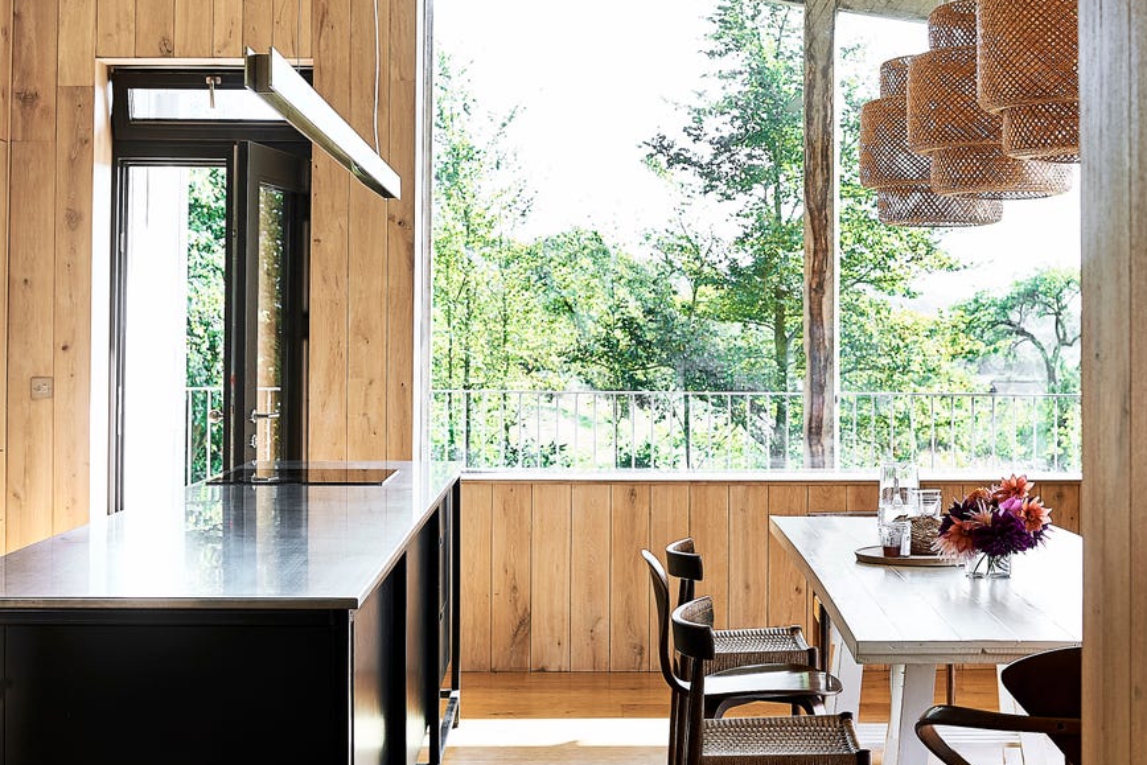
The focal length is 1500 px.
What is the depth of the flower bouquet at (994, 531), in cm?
391.8
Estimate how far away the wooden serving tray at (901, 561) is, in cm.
417.2
